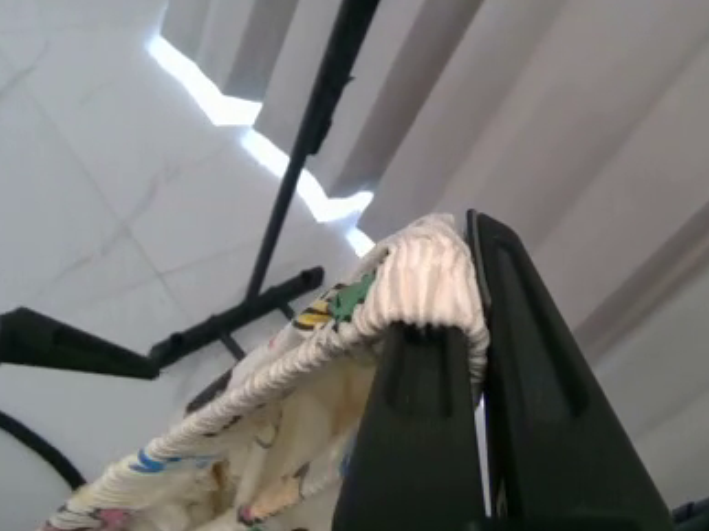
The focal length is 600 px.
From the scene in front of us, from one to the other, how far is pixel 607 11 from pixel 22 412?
3.554 feet

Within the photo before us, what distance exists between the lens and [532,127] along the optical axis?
97.2 centimetres

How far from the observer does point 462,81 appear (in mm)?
1056

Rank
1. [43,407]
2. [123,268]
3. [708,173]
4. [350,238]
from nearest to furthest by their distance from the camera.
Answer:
[708,173]
[43,407]
[123,268]
[350,238]

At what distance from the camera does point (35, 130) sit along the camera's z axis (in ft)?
4.18

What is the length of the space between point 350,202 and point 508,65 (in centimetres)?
54.5

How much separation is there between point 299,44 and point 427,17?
1.124 feet

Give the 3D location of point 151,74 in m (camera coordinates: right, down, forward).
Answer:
(-0.502, -0.478, 1.502)

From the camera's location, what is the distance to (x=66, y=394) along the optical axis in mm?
1011

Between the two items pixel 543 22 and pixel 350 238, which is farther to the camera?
pixel 350 238

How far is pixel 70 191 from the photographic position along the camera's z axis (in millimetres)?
1226

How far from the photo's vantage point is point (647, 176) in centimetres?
86.3

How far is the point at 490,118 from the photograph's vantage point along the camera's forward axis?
102.9 centimetres

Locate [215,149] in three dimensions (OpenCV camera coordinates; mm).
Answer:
(-328, -278, 1433)

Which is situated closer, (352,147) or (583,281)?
(583,281)

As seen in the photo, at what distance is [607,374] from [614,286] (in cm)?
17.0

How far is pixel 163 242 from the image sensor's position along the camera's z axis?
124.1 cm

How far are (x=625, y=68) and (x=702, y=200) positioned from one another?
0.23m

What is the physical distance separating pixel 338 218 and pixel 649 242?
2.417ft

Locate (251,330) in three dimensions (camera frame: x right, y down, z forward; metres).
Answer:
(-0.199, 0.127, 1.192)

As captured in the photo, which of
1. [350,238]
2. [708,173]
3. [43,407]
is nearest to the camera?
[708,173]

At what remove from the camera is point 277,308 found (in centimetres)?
122.8
